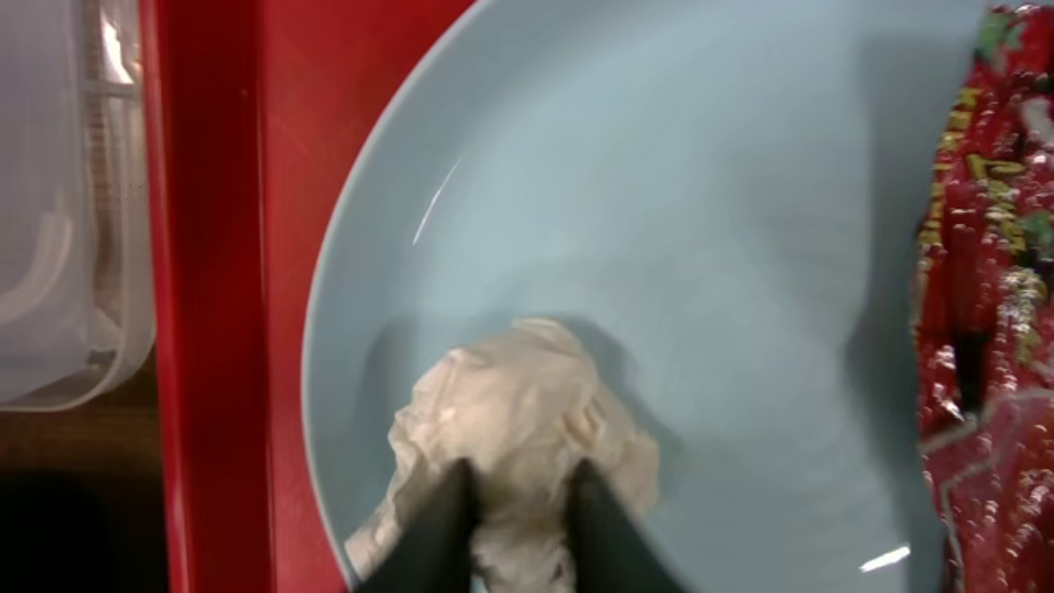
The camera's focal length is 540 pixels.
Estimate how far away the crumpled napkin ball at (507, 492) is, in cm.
9.5
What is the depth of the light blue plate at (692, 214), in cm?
10.5
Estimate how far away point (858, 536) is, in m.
0.118
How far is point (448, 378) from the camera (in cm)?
9.5
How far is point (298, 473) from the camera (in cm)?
12.8
